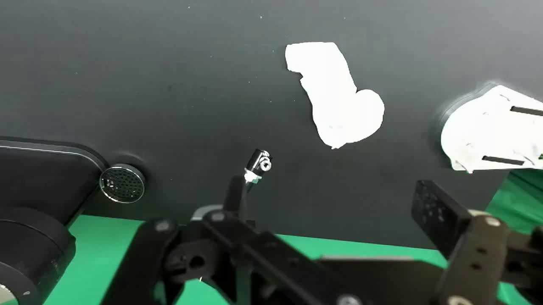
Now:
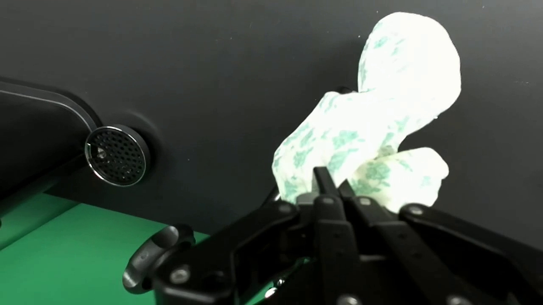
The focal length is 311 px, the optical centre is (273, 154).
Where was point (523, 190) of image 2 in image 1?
[375, 174]
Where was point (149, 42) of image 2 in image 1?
[137, 111]
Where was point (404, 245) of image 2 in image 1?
on the gripper
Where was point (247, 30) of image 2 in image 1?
[201, 100]
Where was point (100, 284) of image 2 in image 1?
[111, 271]
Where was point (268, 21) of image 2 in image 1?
[214, 94]
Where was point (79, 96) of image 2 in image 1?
[88, 147]
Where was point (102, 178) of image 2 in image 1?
[113, 199]
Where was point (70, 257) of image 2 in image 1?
[81, 255]
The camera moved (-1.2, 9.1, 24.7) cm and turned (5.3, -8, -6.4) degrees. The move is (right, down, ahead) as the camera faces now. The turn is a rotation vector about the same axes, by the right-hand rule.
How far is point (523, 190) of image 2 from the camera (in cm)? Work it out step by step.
In image 1: (375, 174)
Lens distortion: small
Corrected for the turn = (375, 174) rotated by (-5.3, 8, 6.4) degrees = (423, 220)
Parallax in x = 423 - 523 = -100 px
Pixels from centre = 423 - 273 = 150 px
Depth = (focal length * move right - pixels from centre * move ahead) / parallax = (311 * (-1.2) - 150 * 24.7) / (-100) = (-373.2 - 3705) / (-100) = -4078.2 / (-100) = 40.8 cm
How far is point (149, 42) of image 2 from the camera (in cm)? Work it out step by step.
In image 1: (137, 111)
Lens distortion: small
Corrected for the turn = (137, 111) rotated by (-5.3, 8, 6.4) degrees = (191, 130)
Parallax in y = 130 - 42 = 88 px
Pixels from centre = 130 - 154 = -24 px
Depth = (focal length * move down - pixels from centre * move ahead) / parallax = (311 * 9.1 - (-24) * 24.7) / 88 = (2830.1 - (-592.8)) / 88 = 3422.9 / 88 = 38.9 cm
